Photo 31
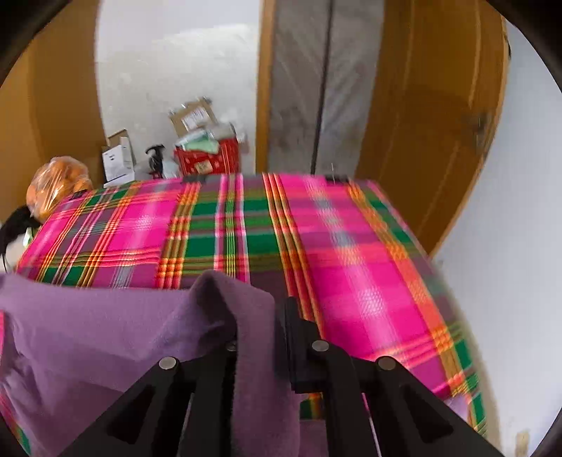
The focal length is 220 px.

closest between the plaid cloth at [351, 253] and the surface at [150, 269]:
The surface at [150, 269]
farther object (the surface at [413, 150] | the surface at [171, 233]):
The surface at [413, 150]
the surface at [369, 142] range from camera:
1.341 meters
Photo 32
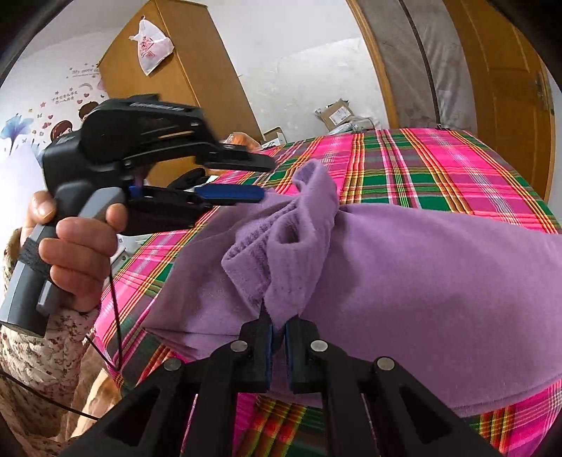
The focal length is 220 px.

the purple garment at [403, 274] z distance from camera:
0.137 meters
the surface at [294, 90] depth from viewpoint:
1.210 meters
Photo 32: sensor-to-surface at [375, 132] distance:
0.515 meters
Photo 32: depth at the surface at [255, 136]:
1.441 meters
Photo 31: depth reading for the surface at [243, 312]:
0.103 meters
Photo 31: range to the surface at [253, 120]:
1.028 meters
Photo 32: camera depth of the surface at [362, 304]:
0.134 meters
